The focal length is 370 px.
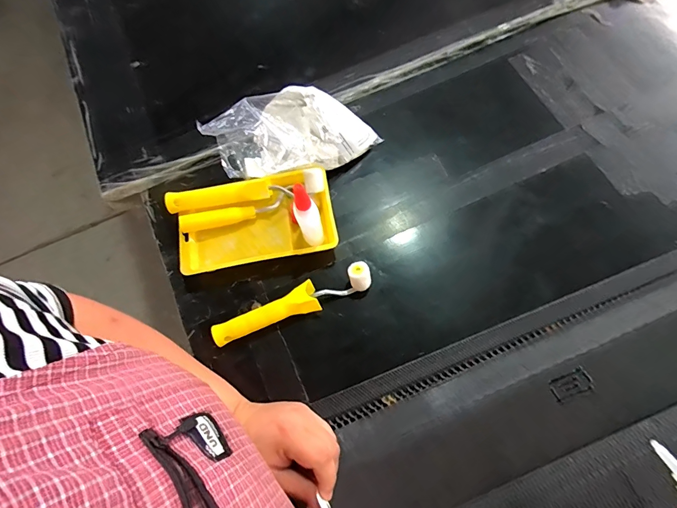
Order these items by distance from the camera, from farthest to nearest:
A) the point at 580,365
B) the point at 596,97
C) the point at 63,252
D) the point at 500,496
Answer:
the point at 63,252, the point at 596,97, the point at 580,365, the point at 500,496

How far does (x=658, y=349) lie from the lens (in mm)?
406

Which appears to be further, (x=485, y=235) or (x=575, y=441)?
(x=485, y=235)

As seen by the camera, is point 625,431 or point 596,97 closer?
point 625,431

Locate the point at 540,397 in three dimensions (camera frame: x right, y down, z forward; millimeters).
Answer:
(217, 153, 396)

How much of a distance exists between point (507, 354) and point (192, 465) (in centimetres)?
34.6

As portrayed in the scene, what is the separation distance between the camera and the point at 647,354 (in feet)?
1.330

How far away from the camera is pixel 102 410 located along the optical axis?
21.9cm

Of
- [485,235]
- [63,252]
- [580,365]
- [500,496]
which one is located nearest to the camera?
[500,496]

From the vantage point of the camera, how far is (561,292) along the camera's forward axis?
453mm

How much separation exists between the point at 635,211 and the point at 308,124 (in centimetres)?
44.7

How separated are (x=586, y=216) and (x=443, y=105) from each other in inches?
9.90

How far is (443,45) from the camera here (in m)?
0.589

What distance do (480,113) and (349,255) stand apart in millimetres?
288

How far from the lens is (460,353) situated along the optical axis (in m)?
0.434

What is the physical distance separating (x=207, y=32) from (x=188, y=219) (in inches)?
17.00

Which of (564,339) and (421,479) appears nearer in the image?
(421,479)

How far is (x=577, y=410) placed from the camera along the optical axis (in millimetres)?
393

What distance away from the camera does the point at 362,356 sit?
0.448m

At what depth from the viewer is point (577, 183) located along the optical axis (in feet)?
1.664

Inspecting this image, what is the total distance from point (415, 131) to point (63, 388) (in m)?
0.498

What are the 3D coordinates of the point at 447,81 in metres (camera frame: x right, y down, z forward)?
(0.168, -0.265, 0.568)

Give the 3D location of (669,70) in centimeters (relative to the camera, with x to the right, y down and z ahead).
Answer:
(50.2, -27.8, 56.2)
